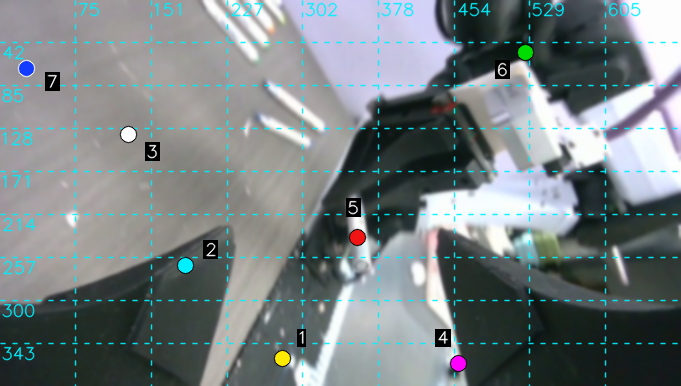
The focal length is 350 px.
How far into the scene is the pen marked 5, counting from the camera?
About 23.6 centimetres.
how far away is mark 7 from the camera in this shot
Approximately 26.3 centimetres.
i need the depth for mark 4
Depth: 80.6 centimetres.
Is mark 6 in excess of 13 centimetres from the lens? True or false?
True
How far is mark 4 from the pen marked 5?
Just about 72.6 centimetres.
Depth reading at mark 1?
Somewhere near 38.7 centimetres.
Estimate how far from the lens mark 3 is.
Roughly 31.4 centimetres from the viewpoint.
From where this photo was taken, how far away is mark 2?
10.3 centimetres, roughly.
